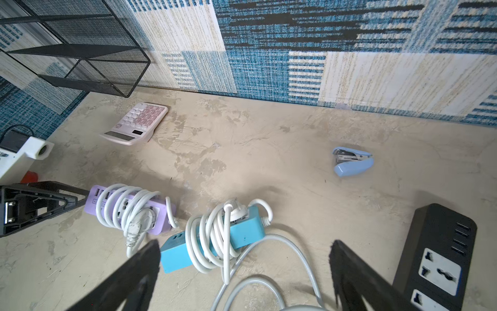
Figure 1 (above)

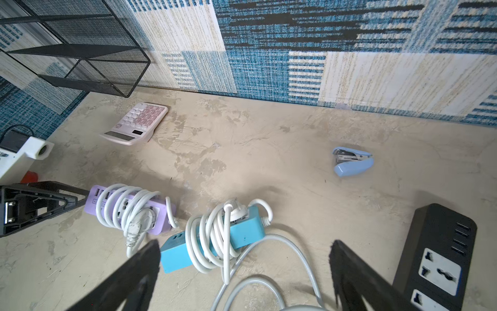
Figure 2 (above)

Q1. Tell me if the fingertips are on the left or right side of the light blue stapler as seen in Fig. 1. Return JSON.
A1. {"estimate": "left"}

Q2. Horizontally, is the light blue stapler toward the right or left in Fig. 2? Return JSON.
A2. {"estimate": "right"}

